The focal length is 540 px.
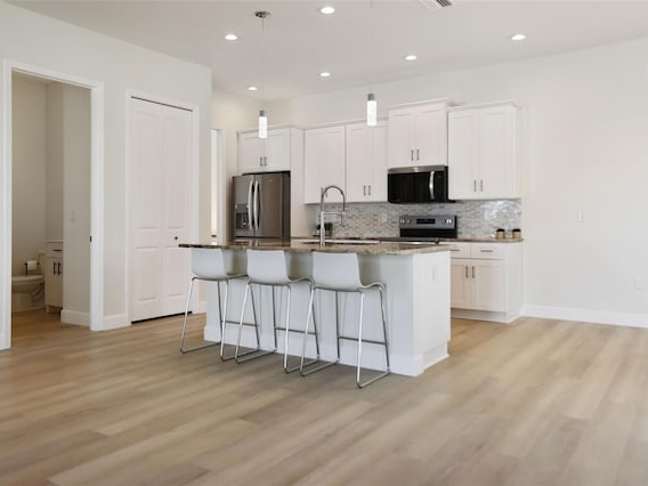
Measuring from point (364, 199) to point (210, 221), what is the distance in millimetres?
1974

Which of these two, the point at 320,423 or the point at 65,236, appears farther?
the point at 65,236

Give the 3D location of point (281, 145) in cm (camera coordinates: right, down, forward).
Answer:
(-59, -135, 744)

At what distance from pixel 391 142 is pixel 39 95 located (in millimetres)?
4615

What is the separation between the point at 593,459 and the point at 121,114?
16.5 ft

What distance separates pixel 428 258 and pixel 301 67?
3.48 m

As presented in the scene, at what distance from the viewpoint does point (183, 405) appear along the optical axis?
3.10 meters

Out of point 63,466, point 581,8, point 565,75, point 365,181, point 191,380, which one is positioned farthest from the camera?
point 365,181

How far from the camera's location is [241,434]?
2.67 m

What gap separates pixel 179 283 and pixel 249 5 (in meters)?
3.14

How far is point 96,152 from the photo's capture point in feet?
17.2

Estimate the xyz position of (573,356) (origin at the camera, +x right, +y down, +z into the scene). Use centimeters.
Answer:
(197, 90, 424)

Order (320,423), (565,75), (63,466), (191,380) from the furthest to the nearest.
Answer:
(565,75) → (191,380) → (320,423) → (63,466)

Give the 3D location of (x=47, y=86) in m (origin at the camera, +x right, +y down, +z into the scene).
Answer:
(-3.65, -2.07, 7.09)

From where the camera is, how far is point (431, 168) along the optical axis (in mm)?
6331

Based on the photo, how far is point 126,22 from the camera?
4961 mm

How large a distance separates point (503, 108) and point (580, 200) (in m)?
1.29

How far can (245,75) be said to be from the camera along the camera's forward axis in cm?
678

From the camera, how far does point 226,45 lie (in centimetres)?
561

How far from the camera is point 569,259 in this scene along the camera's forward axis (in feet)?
19.3

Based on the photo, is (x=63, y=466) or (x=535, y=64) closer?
(x=63, y=466)

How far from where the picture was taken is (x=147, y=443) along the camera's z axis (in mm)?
2554
